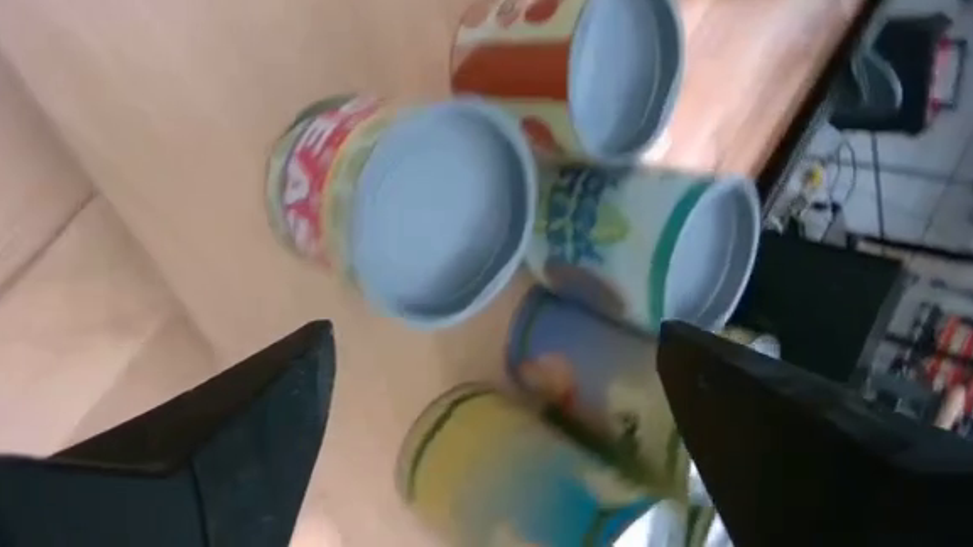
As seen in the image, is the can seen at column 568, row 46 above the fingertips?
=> yes
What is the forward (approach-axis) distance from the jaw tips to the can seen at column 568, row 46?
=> 0.082 m
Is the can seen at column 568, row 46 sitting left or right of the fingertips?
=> right
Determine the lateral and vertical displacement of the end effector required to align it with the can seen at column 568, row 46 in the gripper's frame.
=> 0.025 m right and 0.055 m up
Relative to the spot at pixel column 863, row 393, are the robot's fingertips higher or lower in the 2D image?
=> higher
